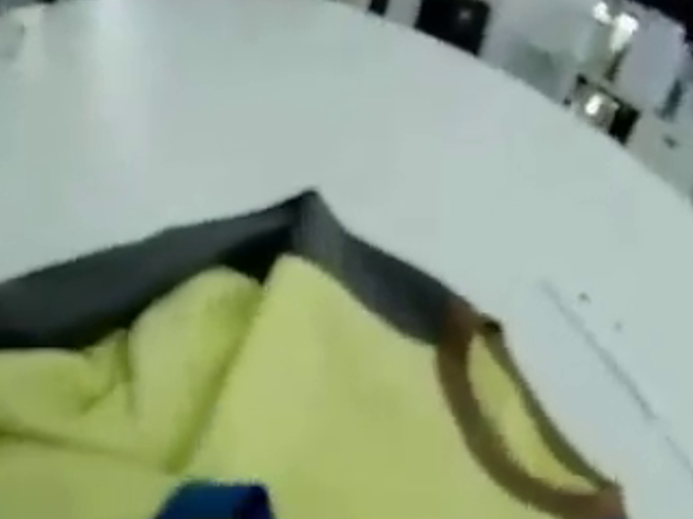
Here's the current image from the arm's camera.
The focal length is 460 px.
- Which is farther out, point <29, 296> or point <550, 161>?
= point <550, 161>
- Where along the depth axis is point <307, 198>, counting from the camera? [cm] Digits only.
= 30.4
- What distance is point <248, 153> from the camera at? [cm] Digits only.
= 37.0
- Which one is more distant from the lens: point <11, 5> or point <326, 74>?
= point <11, 5>
